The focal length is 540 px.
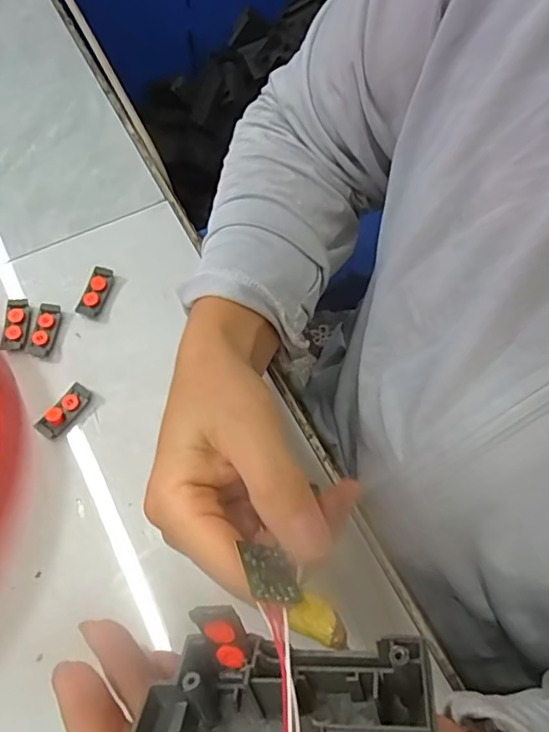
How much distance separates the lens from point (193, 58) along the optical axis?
2.768ft

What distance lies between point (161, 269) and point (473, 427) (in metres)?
0.229

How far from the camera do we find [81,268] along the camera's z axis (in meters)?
0.358

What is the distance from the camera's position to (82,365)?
0.323 meters

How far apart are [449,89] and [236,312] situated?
0.416 feet

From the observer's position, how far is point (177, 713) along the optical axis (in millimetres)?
159

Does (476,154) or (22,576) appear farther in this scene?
(22,576)

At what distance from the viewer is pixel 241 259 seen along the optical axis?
27.8 centimetres

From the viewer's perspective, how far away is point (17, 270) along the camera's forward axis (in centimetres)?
35.0

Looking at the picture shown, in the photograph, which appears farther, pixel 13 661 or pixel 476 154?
pixel 13 661

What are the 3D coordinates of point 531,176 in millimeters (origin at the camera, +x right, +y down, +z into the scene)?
(86, -63, 186)

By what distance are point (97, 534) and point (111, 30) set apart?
29.24 inches

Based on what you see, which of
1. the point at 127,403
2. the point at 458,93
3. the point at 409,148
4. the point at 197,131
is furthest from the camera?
the point at 197,131

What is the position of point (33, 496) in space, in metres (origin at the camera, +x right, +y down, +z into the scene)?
(-0.132, 0.071, 0.291)

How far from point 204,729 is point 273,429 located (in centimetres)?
9.4

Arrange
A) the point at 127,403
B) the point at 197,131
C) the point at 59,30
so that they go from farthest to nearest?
1. the point at 197,131
2. the point at 59,30
3. the point at 127,403

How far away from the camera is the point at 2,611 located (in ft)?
0.874

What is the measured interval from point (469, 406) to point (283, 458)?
79 mm

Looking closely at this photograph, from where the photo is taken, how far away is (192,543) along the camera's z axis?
0.185m

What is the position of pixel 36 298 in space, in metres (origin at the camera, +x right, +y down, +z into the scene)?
(-0.153, -0.043, 0.345)

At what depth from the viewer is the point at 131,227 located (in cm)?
37.5

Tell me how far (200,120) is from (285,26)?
189mm

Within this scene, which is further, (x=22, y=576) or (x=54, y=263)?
(x=54, y=263)
